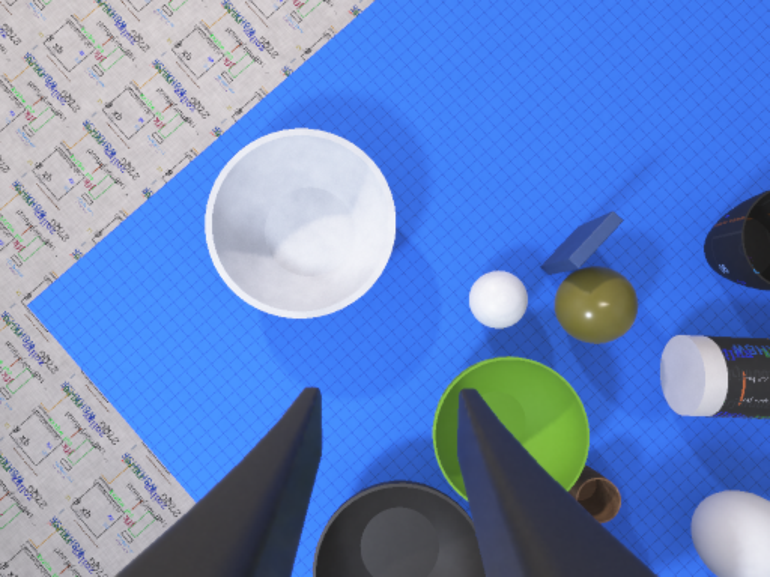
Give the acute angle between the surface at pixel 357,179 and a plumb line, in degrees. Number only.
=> 35
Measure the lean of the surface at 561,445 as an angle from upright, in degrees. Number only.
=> 32
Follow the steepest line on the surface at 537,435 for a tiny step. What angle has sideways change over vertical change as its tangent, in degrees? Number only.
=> 52
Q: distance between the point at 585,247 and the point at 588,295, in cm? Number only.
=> 3.5
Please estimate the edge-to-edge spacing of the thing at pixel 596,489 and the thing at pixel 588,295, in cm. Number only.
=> 9.3
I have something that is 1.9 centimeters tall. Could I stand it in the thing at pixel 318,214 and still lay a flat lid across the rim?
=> yes
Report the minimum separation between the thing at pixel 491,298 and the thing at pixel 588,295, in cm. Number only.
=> 2.0
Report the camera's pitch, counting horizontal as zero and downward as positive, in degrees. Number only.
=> 87
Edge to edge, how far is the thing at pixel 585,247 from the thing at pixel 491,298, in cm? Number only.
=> 2.4
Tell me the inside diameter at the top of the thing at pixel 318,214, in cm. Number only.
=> 12.5
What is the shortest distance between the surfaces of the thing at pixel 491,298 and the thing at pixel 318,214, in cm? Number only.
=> 6.8
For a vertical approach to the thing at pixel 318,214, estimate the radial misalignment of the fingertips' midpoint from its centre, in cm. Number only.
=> 10.6
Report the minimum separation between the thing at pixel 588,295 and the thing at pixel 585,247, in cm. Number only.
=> 0.6
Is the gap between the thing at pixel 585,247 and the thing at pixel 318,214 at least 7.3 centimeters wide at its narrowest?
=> yes
